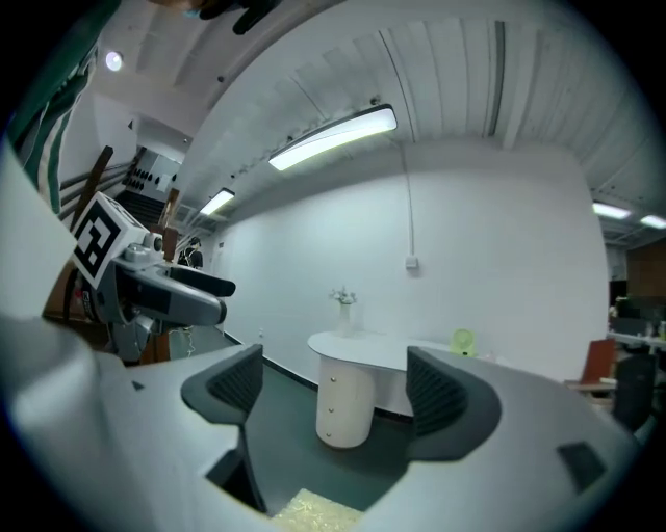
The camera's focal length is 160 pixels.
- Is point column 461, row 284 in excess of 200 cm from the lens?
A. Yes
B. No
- B
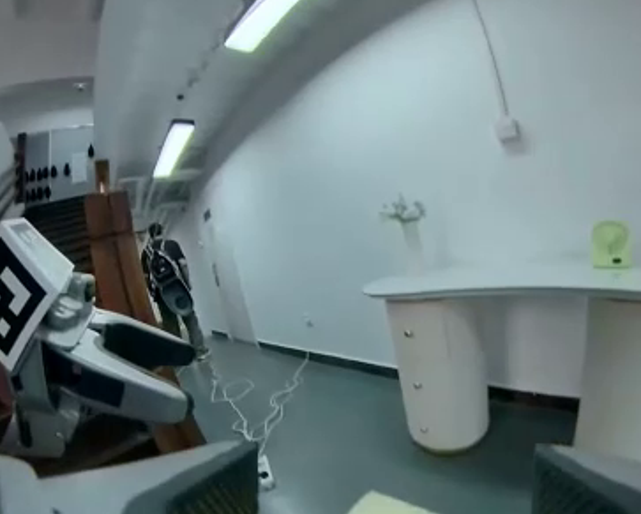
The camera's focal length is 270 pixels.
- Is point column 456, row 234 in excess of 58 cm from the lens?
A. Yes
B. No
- A
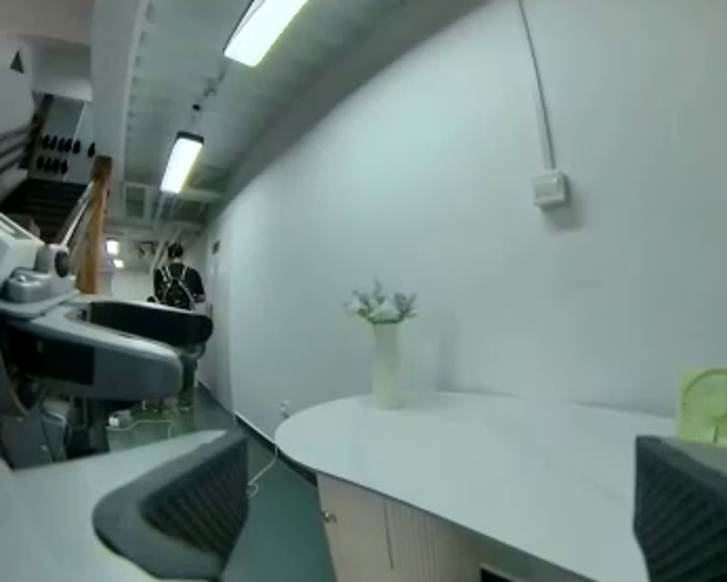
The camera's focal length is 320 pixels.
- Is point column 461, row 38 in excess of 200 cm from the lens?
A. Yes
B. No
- B
